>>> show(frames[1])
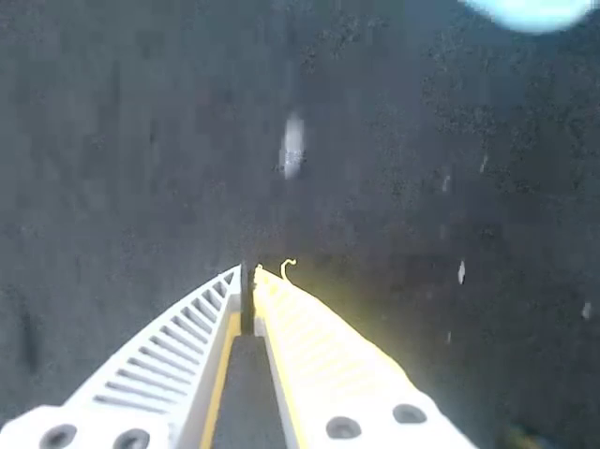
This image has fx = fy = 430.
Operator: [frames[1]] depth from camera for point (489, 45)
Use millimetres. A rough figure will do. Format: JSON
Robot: {"answer_mm": 153}
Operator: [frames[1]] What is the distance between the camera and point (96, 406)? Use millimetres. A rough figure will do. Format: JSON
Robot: {"answer_mm": 77}
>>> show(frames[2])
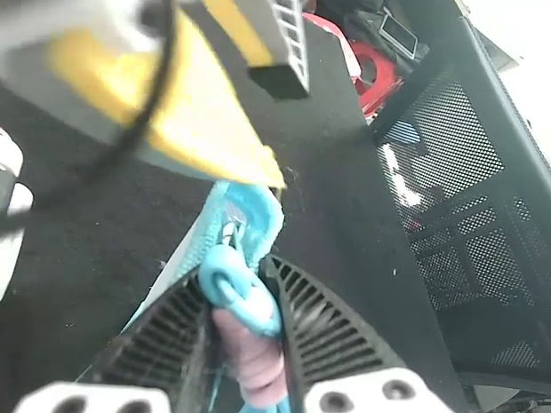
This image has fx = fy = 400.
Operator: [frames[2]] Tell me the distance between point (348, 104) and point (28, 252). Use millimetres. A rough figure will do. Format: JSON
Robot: {"answer_mm": 421}
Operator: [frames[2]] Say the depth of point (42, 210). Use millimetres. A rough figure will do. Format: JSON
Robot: {"answer_mm": 268}
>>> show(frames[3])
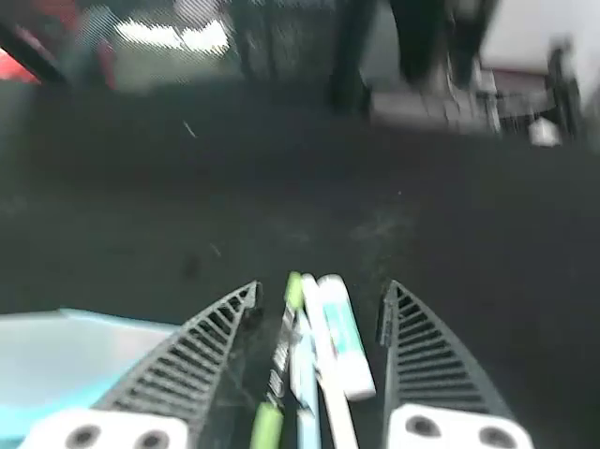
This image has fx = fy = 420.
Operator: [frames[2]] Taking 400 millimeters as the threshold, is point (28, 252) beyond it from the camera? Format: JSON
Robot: {"answer": false}
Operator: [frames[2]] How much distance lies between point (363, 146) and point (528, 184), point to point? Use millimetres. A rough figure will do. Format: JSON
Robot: {"answer_mm": 200}
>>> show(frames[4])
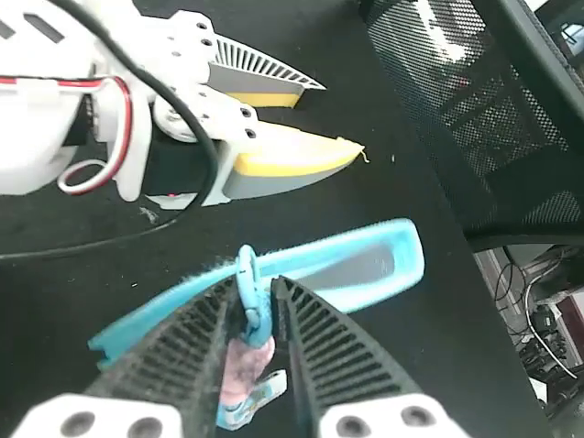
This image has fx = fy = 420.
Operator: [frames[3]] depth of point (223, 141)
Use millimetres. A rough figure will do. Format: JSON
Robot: {"answer_mm": 410}
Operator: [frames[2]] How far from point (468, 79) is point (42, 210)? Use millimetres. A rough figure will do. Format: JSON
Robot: {"answer_mm": 519}
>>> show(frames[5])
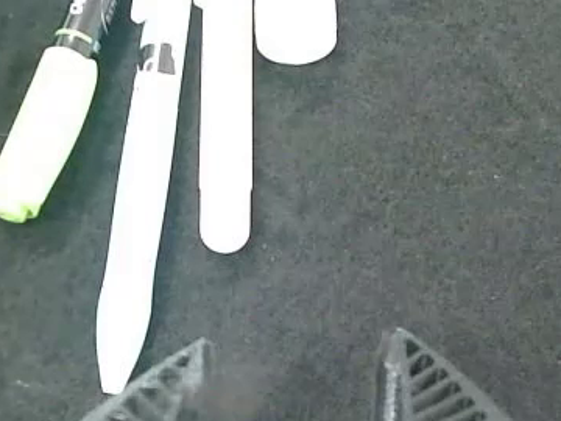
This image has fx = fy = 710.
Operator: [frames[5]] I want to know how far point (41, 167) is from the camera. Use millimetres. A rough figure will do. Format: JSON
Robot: {"answer_mm": 157}
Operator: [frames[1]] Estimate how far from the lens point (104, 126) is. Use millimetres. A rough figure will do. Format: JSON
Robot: {"answer_mm": 162}
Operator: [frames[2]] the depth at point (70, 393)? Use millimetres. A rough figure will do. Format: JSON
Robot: {"answer_mm": 74}
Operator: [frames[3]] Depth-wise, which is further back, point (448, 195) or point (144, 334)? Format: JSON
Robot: {"answer": "point (448, 195)"}
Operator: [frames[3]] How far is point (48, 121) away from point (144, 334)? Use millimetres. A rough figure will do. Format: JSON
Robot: {"answer_mm": 275}
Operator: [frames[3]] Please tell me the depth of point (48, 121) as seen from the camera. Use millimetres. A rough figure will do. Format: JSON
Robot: {"answer_mm": 444}
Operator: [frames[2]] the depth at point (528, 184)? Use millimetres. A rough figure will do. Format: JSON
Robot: {"answer_mm": 489}
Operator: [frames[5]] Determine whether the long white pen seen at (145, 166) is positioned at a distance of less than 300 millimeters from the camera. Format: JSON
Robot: {"answer": true}
